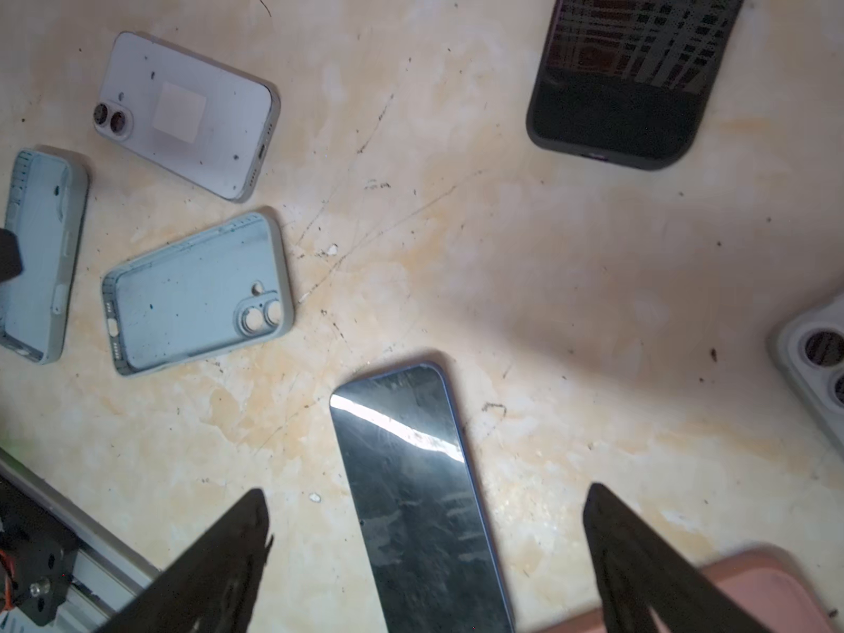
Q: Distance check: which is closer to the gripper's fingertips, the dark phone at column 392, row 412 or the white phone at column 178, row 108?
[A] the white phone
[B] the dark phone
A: B
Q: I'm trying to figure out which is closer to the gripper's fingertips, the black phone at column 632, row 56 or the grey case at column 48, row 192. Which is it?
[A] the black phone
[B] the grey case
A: A
